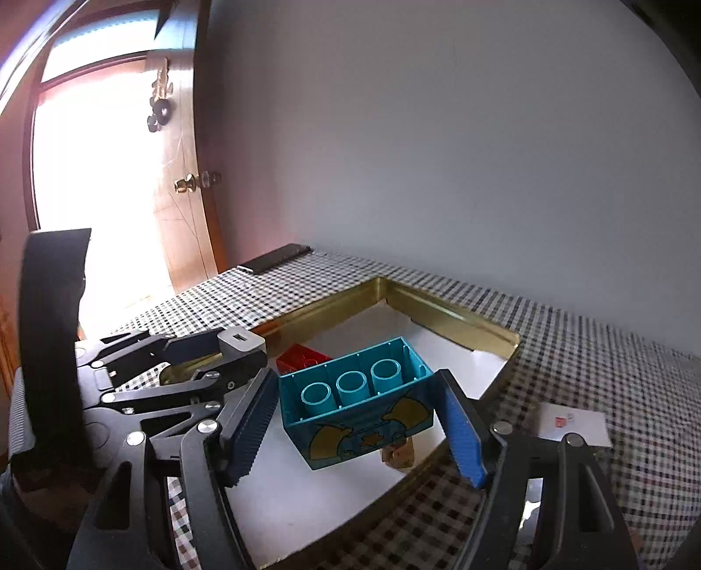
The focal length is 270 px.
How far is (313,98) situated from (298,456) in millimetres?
620

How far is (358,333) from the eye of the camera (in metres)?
0.300

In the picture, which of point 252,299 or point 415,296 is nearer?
point 415,296

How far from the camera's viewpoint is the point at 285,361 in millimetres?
235

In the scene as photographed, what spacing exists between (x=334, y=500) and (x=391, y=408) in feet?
0.321

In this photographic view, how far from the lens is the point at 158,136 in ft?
2.428

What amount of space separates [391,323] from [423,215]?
0.743ft

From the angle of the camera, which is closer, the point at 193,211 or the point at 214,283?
the point at 214,283

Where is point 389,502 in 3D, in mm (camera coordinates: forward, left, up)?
(122, -20, -116)

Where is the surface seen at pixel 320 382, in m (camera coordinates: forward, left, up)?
(0.119, 0.015, -0.037)

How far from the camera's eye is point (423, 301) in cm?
29.4

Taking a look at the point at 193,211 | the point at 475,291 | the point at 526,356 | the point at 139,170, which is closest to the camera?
the point at 526,356

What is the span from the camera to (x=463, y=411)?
0.080 metres

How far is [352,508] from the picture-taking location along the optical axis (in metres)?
0.133

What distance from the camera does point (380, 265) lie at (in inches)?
19.51

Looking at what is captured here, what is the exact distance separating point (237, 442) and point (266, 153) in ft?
2.358

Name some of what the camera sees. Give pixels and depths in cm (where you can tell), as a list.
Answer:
- teal toy brick [357,408]: 9.6 cm
- wooden door [184,184]: 66.2 cm
- white card [574,423]
- tray [451,314]: 26.6 cm
- charger [241,342]: 16.2 cm

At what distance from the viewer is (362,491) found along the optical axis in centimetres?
14.5
